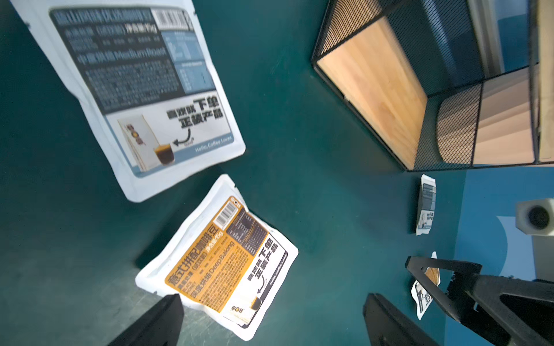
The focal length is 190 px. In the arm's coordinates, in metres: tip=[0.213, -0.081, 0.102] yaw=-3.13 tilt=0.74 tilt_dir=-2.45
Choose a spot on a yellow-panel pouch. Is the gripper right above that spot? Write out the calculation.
Yellow-panel pouch: at (221, 257)
Where the gripper would land: (217, 245)
Gap right in the image: about 0.003 m
Gap up in the image: about -0.010 m
Image right, in the arm's axes = (cos(yaw), sin(yaw)) = (cos(-3.13), sin(-3.13)) = (-1.000, -0.012)
Image up, in the arm's axes = (-sin(yaw), cos(yaw)) = (0.012, -1.000)
Move = gap right * image right + gap up * image up = 0.003 * (-1.000, -0.012) + (-0.010) * (0.012, -1.000) = (-0.003, 0.010) m
Target = tip + move = (0.213, -0.081) + (-0.003, 0.010) = (0.210, -0.071) m
Distance to move = sqrt((-0.003)^2 + 0.010^2) = 0.010 m
Lined up (within 0.02 m)? 0.010 < 0.02, so yes
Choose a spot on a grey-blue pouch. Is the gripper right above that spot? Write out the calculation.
Grey-blue pouch: at (140, 90)
Where the gripper would land: (217, 245)
Gap right in the image: about -0.052 m
Gap up in the image: about 0.108 m
Image right, in the arm's axes = (cos(yaw), sin(yaw)) = (cos(-3.13), sin(-3.13)) = (-1.000, -0.012)
Image up, in the arm's axes = (-sin(yaw), cos(yaw)) = (0.012, -1.000)
Move = gap right * image right + gap up * image up = -0.052 * (-1.000, -0.012) + 0.108 * (0.012, -1.000) = (0.053, -0.107) m
Target = tip + move = (0.213, -0.081) + (0.053, -0.107) = (0.266, -0.188) m
Distance to move = sqrt(0.053^2 + (-0.107)^2) = 0.119 m
Lined up (within 0.02 m)? 0.119 >= 0.02, so no
